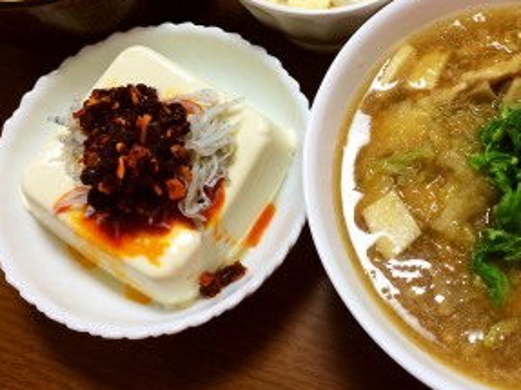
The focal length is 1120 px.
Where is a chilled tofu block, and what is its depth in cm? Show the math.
Pixel: (182, 240)
Endpoints: (55, 233), (294, 146)
Apparent size = sqrt((294 - 55)^2 + (233 - 146)^2) = 254 px
Actual size ≈ 9.8 cm
Depth = focal length * actual size / apparent size = 1120 * 9.8 / 254 = 43.2 cm
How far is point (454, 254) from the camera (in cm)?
40.2
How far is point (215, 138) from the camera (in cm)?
43.3
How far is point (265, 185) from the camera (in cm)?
44.9
